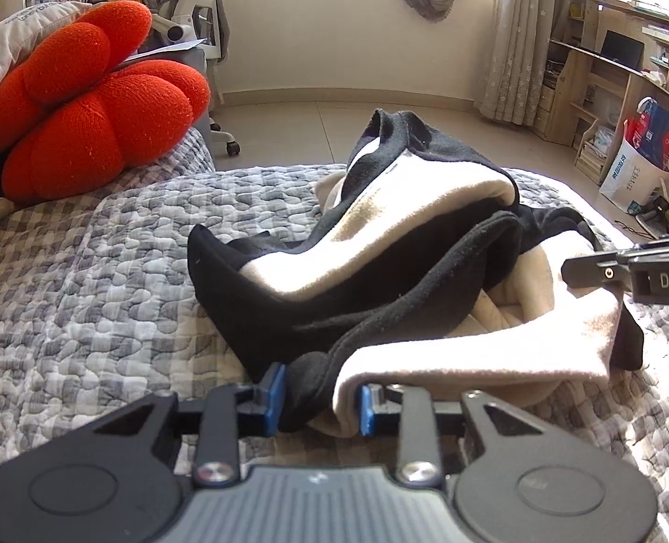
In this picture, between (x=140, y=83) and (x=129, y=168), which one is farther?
(x=129, y=168)

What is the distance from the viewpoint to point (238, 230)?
297mm

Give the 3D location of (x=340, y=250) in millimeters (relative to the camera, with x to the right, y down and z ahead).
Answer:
(3, -11, 181)

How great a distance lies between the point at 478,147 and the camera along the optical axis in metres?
1.60

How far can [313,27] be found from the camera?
1722mm

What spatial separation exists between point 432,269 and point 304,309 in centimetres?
6.6

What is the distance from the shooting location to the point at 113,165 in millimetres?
354

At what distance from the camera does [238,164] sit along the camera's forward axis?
51.30 inches

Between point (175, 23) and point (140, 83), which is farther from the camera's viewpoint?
point (175, 23)

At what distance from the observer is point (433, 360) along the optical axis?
0.12 m

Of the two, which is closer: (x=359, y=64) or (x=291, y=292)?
(x=291, y=292)

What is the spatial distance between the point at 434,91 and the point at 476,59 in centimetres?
39.4

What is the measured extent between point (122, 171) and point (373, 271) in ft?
1.33

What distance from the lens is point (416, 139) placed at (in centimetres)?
22.7

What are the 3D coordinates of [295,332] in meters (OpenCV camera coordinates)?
(-0.020, 0.031, 0.174)

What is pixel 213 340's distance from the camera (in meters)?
0.21

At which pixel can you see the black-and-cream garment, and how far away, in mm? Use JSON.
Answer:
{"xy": [396, 257], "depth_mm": 173}

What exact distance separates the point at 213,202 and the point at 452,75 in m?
2.23
